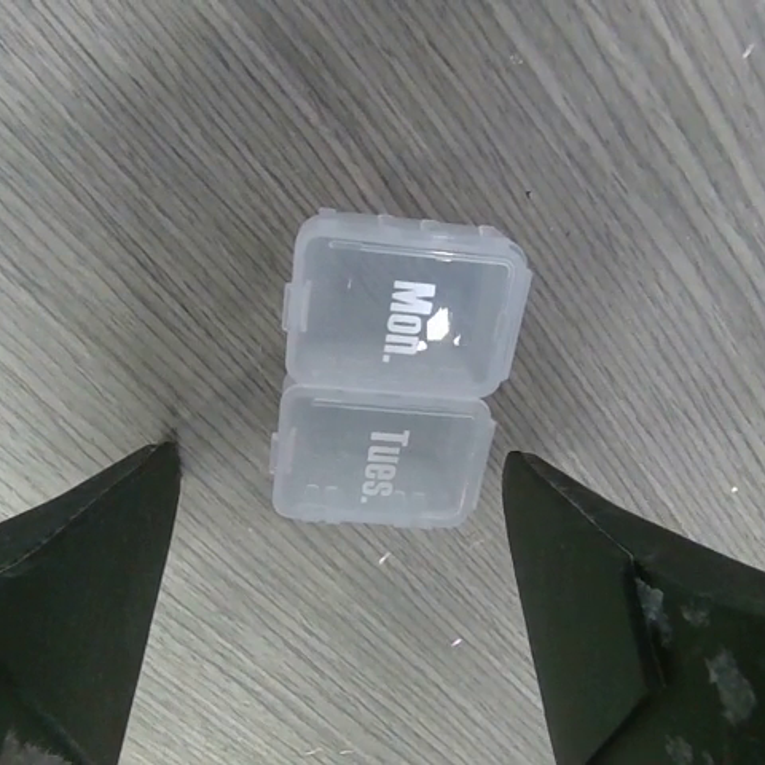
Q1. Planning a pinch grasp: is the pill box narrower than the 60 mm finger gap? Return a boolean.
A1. true

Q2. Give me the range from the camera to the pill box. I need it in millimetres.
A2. 126 mm

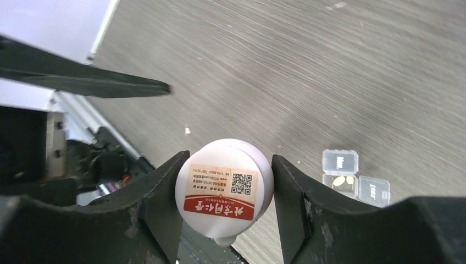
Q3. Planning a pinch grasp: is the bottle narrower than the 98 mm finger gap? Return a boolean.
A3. true

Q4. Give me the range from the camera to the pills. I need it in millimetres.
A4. 300 mm

